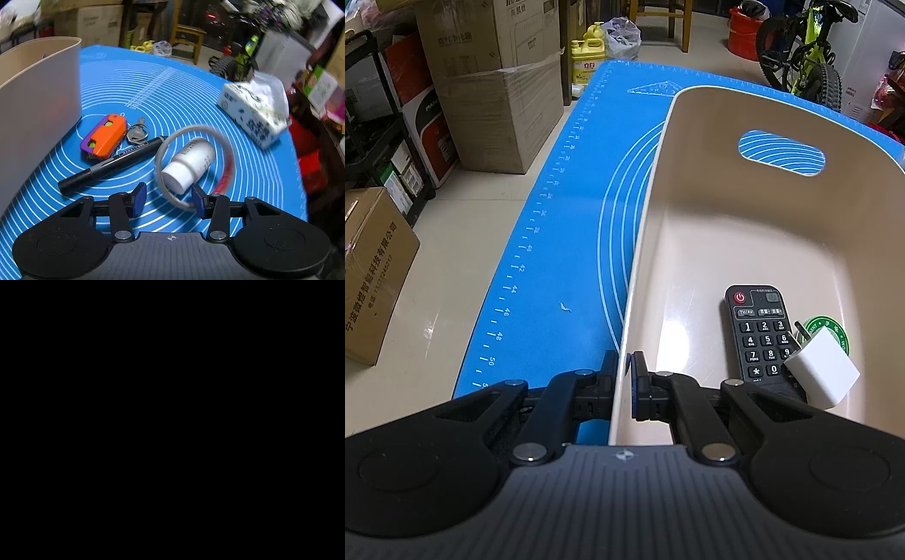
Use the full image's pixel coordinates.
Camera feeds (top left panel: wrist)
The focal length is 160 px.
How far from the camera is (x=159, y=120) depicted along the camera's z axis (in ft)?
0.79

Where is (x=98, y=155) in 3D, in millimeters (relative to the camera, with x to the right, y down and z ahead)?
(-78, 4, 161)

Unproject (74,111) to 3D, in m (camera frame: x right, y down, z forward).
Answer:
(-0.126, -0.052, 0.178)

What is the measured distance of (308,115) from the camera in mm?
734

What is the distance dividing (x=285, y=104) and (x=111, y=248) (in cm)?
29.7

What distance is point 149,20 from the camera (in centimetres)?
113.9

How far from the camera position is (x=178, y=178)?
0.15 metres

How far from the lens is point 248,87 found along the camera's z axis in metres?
0.27

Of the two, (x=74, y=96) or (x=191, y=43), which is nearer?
(x=74, y=96)

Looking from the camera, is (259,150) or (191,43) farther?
(191,43)

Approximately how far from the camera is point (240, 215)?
8.7cm

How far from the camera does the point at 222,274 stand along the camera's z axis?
0.124 ft

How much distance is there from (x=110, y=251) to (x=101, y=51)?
1.788 ft

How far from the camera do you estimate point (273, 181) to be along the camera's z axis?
0.21 metres

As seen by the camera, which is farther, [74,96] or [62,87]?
[74,96]

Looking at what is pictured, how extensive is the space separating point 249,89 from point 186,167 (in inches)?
8.77

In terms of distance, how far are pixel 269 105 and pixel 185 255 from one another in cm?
28.7
